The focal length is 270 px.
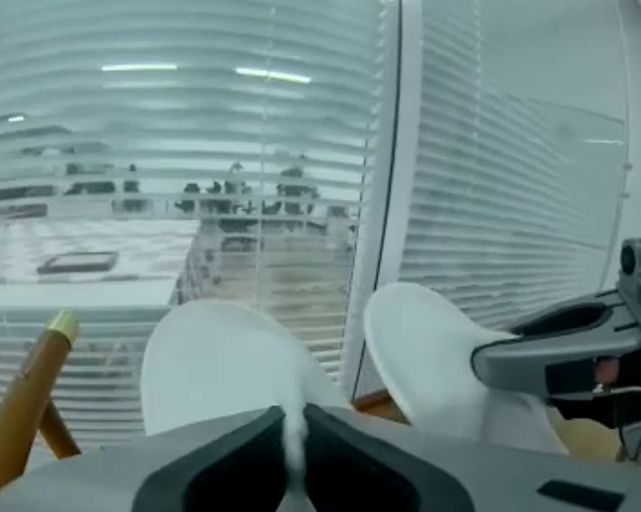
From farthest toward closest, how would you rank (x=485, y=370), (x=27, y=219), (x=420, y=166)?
1. (x=420, y=166)
2. (x=27, y=219)
3. (x=485, y=370)

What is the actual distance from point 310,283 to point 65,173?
1.114 feet

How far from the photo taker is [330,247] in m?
0.380

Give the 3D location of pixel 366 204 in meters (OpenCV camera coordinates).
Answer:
(0.064, -0.071, 0.379)

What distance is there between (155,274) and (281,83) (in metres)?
0.277

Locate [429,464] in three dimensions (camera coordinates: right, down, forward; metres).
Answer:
(0.033, 0.058, 0.064)

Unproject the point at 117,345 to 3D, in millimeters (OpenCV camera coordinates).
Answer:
(-263, 116, 286)

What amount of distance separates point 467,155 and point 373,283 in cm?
26.6

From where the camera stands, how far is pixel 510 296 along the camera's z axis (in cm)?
58.3

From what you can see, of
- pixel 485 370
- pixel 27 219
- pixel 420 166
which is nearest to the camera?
pixel 485 370

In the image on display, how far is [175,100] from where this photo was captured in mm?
253

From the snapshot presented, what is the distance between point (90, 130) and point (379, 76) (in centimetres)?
35.9

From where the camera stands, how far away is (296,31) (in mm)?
282

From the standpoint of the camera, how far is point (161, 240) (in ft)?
0.939

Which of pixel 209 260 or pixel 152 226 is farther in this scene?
pixel 209 260

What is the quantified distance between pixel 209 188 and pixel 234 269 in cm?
10.6

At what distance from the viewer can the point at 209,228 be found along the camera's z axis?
308 mm

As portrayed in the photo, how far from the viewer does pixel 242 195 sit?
0.312m

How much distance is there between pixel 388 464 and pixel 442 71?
487 mm

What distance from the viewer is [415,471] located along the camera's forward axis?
0.203 ft

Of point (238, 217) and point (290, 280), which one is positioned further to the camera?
point (290, 280)

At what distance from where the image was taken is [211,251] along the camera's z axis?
316 mm

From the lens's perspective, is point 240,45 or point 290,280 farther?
point 290,280
